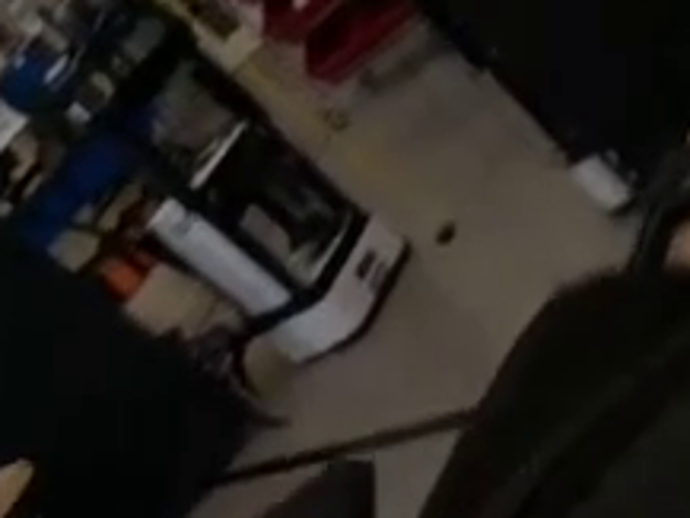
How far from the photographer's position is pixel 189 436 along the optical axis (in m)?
3.659

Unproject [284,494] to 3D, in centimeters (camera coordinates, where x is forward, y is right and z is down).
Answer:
(324.7, -18.4, 74.5)

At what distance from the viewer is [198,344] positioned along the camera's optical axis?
4.246 m

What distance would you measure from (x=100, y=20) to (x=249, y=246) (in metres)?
0.880

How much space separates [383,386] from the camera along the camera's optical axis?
3234 mm

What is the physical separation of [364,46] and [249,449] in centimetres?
238.2

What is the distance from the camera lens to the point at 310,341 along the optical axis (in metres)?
3.768

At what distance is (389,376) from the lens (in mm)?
3250

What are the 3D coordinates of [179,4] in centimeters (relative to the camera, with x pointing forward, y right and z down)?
(343.4, -52.0, -81.2)

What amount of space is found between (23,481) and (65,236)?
7.238 feet

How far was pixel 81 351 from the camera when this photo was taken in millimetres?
3509

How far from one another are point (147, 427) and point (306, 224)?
924 mm

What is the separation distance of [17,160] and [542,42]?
318.8cm

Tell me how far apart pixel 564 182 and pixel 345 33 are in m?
2.381

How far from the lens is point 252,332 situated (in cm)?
401.3

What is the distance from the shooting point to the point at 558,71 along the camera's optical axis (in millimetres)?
1637

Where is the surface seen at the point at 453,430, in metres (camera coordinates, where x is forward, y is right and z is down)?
(2.712, 0.292, 0.459)

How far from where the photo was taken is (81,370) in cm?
350.0
